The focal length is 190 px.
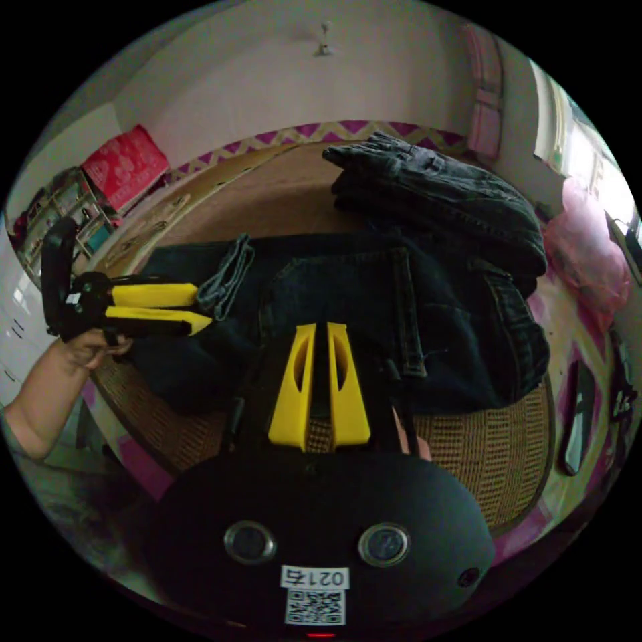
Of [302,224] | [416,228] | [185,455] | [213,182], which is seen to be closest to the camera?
[185,455]

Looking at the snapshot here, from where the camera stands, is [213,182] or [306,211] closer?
[306,211]

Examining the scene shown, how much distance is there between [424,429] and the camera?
0.569ft

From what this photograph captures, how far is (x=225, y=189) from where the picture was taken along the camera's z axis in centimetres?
70.4

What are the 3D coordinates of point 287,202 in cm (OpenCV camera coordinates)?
(-10.3, -36.4, 48.7)

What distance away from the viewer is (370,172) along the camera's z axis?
0.247 meters

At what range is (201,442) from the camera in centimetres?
18.8

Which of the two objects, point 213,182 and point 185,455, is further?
point 213,182

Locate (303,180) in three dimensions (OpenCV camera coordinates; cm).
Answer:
(-7.2, -54.5, 59.3)

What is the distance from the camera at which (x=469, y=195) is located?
0.199m

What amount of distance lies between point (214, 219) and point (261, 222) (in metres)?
0.230

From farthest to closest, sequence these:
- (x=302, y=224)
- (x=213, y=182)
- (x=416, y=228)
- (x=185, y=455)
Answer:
(x=213, y=182)
(x=302, y=224)
(x=416, y=228)
(x=185, y=455)

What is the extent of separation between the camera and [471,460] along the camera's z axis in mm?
142

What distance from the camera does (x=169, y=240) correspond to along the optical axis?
19.69 inches

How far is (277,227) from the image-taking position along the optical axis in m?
0.407

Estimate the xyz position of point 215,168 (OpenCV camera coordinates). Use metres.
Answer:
(-0.987, -1.459, 1.237)

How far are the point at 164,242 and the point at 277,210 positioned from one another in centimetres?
43.9

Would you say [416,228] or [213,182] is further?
[213,182]

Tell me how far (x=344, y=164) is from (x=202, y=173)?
1.948 metres

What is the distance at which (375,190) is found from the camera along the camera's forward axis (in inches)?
10.62

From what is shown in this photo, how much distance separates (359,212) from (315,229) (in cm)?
10.0

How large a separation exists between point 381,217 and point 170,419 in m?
0.480

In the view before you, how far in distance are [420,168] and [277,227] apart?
0.328 metres
